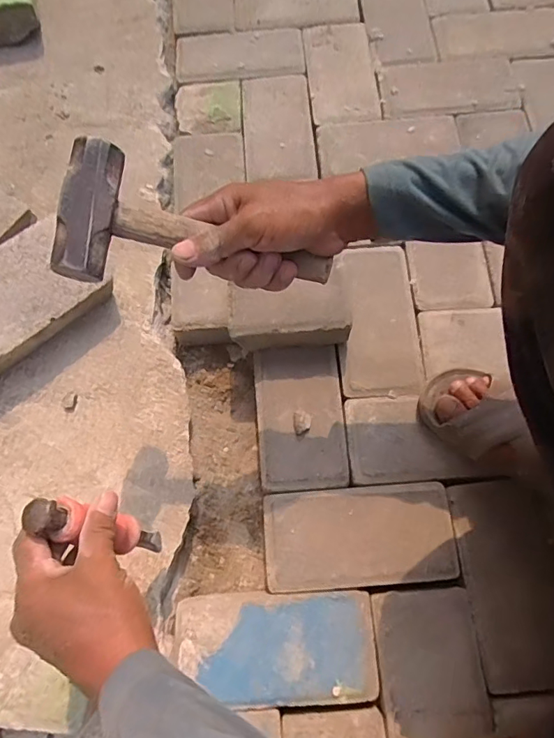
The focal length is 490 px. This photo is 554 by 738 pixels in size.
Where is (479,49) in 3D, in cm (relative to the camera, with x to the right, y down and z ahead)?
(30.9, -48.6, 74.5)

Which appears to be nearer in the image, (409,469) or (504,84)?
(409,469)

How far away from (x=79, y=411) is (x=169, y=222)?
0.305m

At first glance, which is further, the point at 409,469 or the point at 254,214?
the point at 409,469

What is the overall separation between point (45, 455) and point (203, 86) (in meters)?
0.565

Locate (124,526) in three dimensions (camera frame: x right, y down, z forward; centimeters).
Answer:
(-13.2, 13.6, 42.3)

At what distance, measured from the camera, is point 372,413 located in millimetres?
582

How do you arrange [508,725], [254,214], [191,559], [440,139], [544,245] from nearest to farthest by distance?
1. [544,245]
2. [254,214]
3. [508,725]
4. [191,559]
5. [440,139]

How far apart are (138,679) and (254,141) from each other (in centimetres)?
65.4

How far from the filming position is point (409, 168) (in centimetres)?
34.7

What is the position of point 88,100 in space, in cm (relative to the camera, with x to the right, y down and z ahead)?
(-27.9, -39.7, 72.4)

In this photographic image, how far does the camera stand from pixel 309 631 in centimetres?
50.7

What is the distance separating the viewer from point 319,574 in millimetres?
524

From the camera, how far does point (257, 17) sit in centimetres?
77.3

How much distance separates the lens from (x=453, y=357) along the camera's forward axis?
604mm

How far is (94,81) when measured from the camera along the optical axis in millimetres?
736

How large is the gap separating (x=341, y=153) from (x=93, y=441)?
0.505 metres

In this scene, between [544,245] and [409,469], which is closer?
[544,245]

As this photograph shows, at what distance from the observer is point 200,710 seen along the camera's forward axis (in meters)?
0.276

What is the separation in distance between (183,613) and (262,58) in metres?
0.774

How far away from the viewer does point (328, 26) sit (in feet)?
2.461

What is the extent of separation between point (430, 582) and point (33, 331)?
0.514m

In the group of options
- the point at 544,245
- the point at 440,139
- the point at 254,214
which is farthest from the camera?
the point at 440,139
